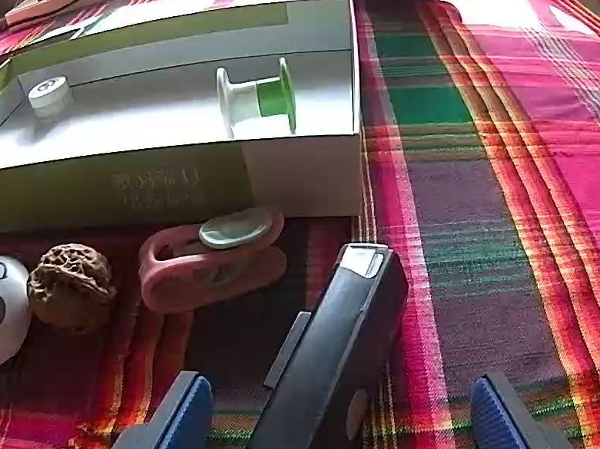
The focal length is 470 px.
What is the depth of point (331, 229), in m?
0.170
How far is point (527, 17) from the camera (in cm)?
31.4
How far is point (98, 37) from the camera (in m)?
0.250
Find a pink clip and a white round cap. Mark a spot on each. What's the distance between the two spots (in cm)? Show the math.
Pink clip: pixel (210, 261), depth ≈ 13.7 cm
White round cap: pixel (49, 96), depth ≈ 23.5 cm
Difference across the image ≈ 16.9 cm
Depth difference = 23.5 - 13.7 = 9.8 cm
Straight-line distance = √(difference across the image² + depth difference²) = √(16.9² + 9.8²) = 19.5 cm
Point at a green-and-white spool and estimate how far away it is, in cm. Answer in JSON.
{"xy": [256, 100], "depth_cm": 19.8}
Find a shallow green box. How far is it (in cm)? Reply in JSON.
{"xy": [157, 196], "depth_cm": 16.2}
